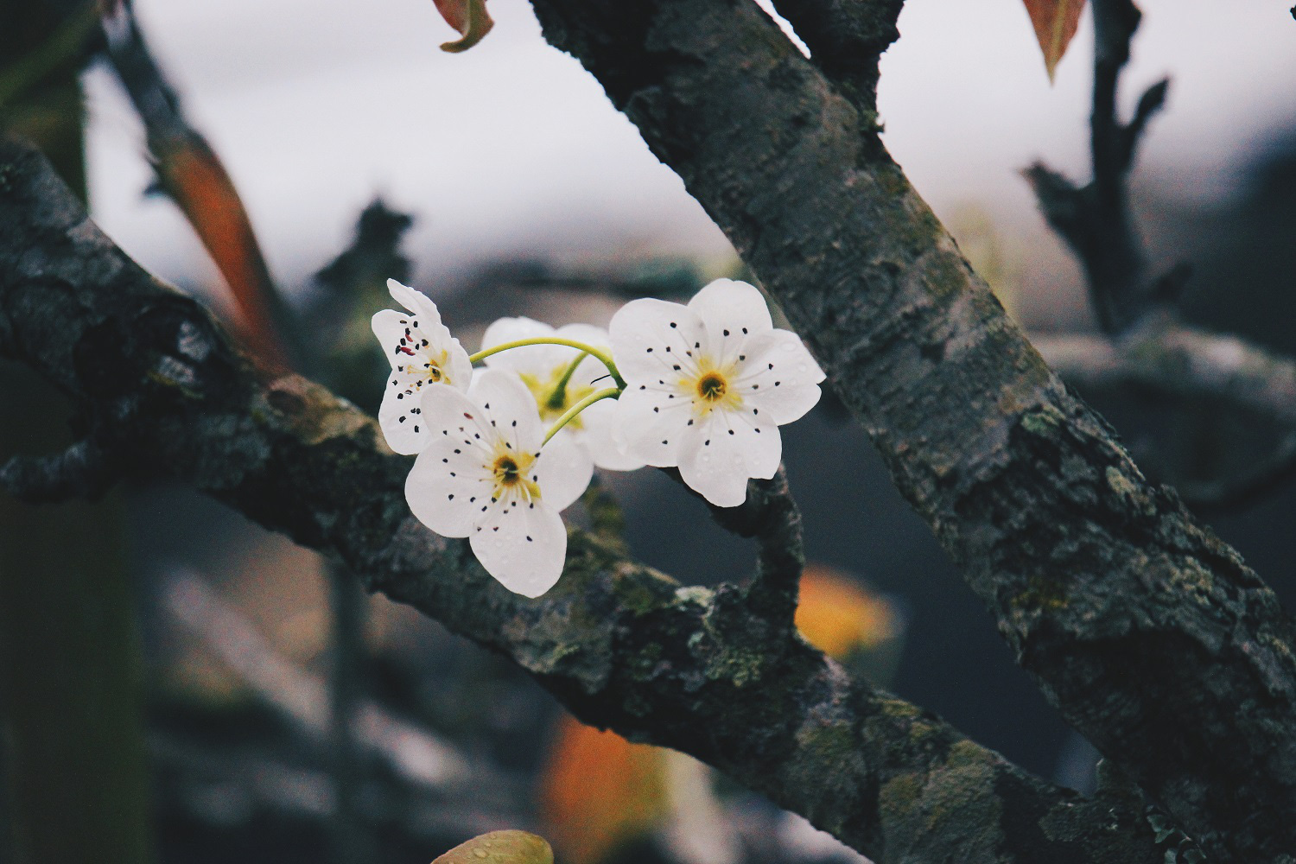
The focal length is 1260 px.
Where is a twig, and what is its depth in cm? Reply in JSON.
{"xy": [771, 547], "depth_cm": 17.7}
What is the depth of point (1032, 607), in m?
0.154
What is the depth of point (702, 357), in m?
0.169
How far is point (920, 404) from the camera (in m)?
0.159
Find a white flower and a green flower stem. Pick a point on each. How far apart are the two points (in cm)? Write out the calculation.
White flower: pixel (710, 388), depth ≈ 16.9 cm
Green flower stem: pixel (555, 341), depth ≈ 16.4 cm
Offset across the image ≈ 2.1 cm
Depth offset = 16.9 - 16.4 = 0.5 cm
Total distance = sqrt(offset across the image^2 + depth offset^2) = sqrt(2.1^2 + 0.5^2) = 2.2 cm
